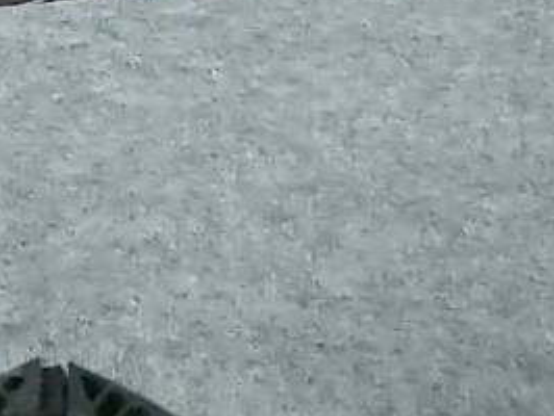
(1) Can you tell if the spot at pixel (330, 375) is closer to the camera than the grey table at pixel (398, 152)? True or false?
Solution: true
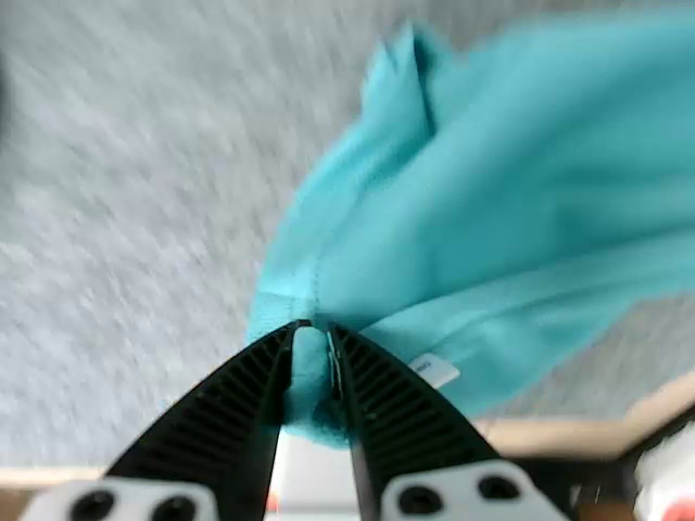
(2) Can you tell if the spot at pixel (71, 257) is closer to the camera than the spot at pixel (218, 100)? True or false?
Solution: false
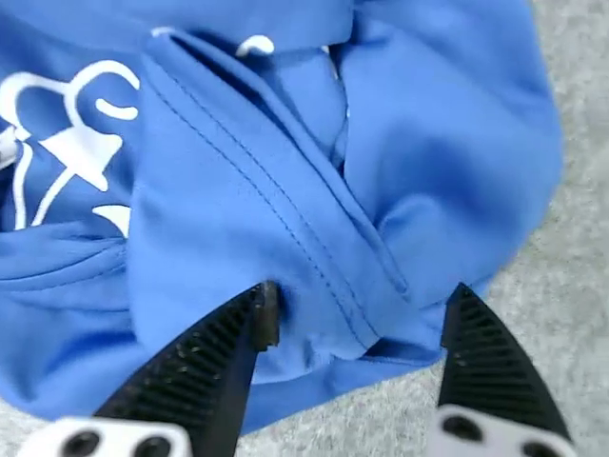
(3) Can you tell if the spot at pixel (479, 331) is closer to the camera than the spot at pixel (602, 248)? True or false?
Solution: true
